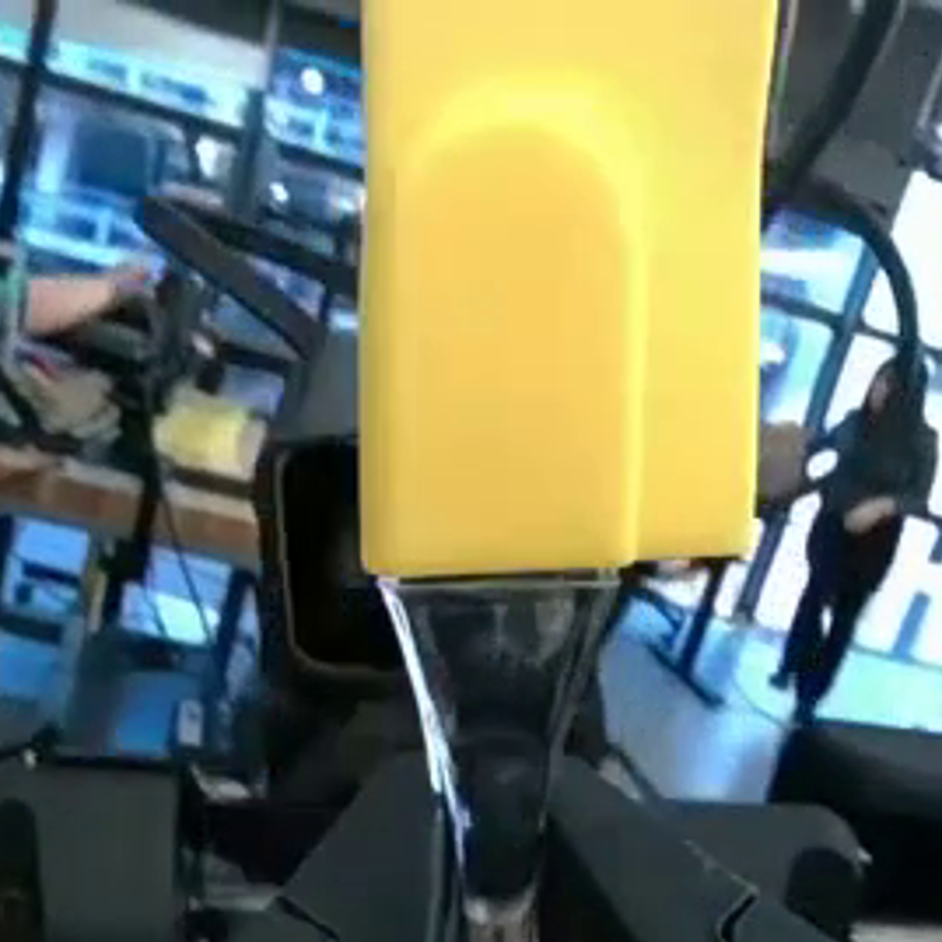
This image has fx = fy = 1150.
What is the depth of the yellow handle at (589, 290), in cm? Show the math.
Physical size ≈ 2.9 cm
Endpoints: (358, 290), (758, 290)
Size in the image = 758 - 358 = 400 px
Distance from the camera = focal length * physical size / size in the image = 1150 * 2.9 / 400 = 8.3 cm
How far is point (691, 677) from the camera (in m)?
4.752
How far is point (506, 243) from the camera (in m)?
0.078
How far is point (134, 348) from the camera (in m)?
1.640
